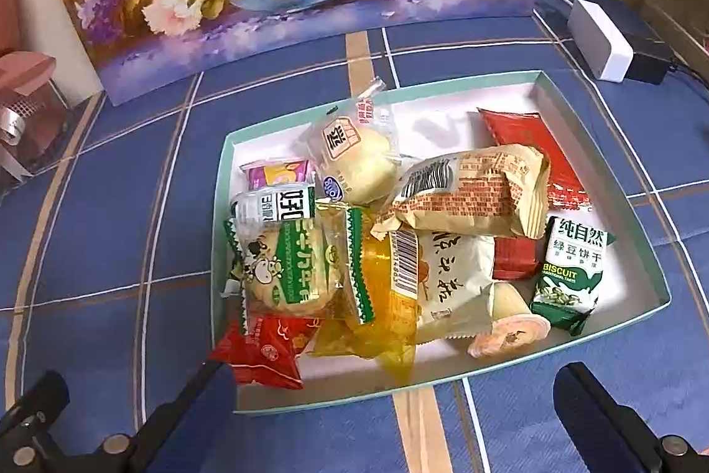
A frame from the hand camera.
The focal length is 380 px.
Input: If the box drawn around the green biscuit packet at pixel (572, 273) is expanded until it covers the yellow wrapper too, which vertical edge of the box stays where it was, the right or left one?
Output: right
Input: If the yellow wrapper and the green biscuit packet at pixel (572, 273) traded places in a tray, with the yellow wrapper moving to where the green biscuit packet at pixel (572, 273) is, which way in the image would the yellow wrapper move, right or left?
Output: right
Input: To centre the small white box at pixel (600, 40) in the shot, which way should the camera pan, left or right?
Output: right
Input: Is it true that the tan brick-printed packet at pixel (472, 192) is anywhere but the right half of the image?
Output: no
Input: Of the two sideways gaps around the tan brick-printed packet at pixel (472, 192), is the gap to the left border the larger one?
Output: yes
